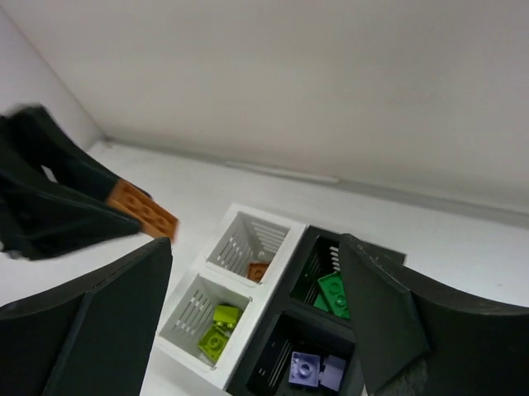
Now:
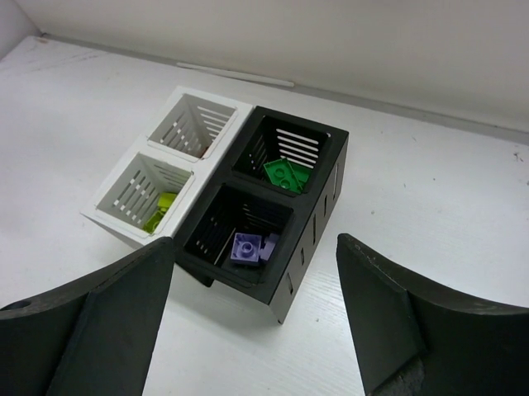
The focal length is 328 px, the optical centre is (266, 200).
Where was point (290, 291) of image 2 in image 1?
out of view
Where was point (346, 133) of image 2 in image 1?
[403, 255]
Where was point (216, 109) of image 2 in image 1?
[269, 225]
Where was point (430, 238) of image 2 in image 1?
hidden
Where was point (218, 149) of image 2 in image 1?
[275, 273]
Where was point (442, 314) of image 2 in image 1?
on the gripper
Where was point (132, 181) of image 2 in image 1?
[192, 299]
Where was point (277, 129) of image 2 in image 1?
[330, 247]
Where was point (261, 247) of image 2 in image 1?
[320, 369]
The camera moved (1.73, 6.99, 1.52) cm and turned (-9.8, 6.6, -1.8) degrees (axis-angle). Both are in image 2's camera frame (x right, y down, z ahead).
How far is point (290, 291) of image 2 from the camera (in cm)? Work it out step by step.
In image 1: out of view, so can't triangulate
Estimated depth ≈ 34.4 cm
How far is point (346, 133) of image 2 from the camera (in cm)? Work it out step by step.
In image 1: (403, 255)
Lens distortion: small
With the camera's turn undone = (403, 255) rotated by (9.8, -6.6, 1.8) degrees = (358, 201)
Shift in y = 201 - 133 = 68 px
Pixels from centre = 201 - 200 = 1 px
Depth = (focal length * move down - pixels from centre * move ahead) / shift = (328 * 6.99 - 1 * 1.52) / 68 = (2292.72 - 1.52) / 68 = 2291.2 / 68 = 33.7 cm
